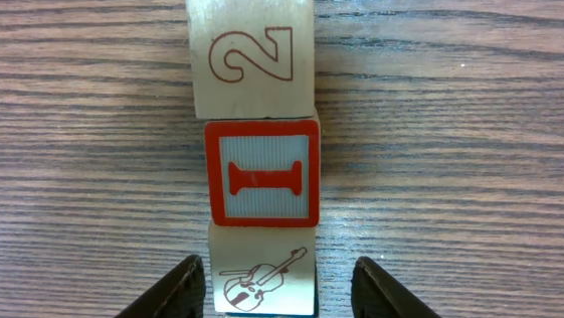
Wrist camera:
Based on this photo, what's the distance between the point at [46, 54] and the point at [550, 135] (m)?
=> approx 0.17 m
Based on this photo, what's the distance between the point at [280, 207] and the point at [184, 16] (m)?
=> approx 0.07 m
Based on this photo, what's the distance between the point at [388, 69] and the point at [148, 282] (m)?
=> approx 0.12 m
